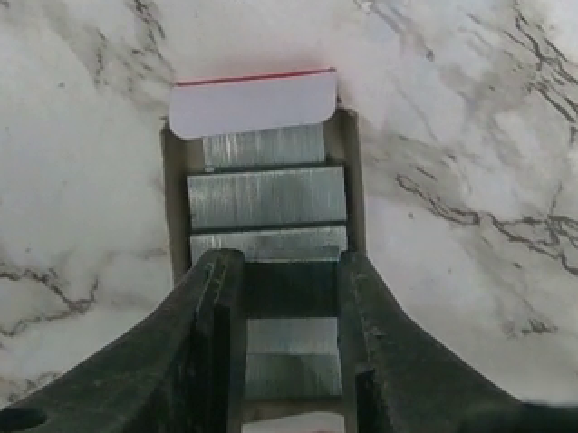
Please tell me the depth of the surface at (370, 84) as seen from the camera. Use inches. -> 6.7 inches
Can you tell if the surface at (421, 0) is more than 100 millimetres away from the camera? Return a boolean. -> true
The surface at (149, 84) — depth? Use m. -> 0.174 metres
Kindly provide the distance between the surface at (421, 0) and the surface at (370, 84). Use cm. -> 2.1 centimetres
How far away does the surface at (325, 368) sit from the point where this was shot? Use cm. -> 17.4 centimetres
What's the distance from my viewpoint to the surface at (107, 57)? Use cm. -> 17.3 centimetres
